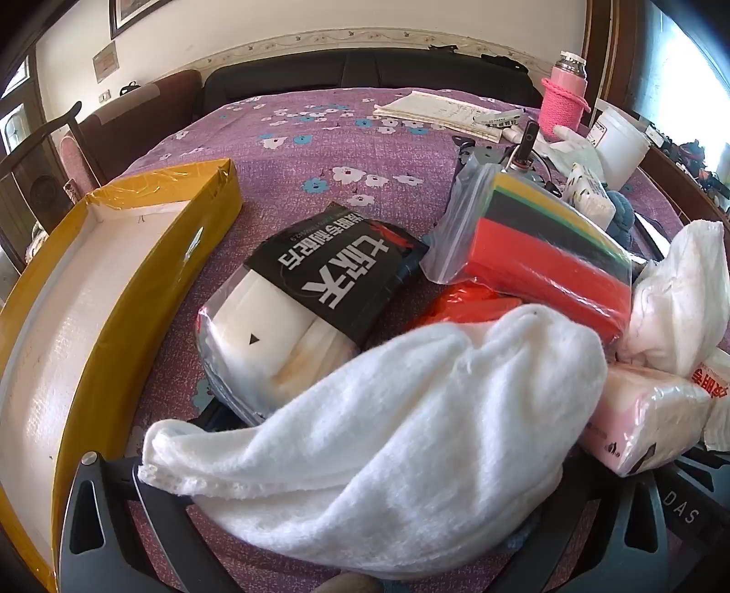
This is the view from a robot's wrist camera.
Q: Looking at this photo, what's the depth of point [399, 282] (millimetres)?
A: Its depth is about 104 mm.
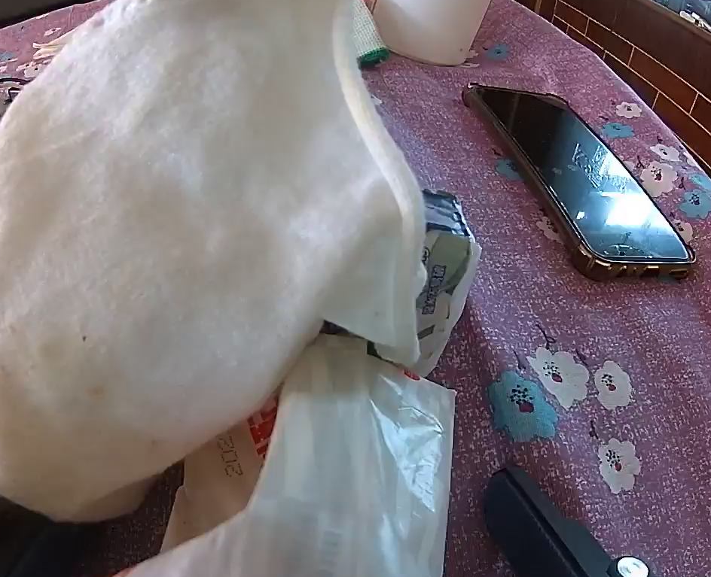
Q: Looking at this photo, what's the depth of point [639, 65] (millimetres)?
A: Its depth is about 747 mm.
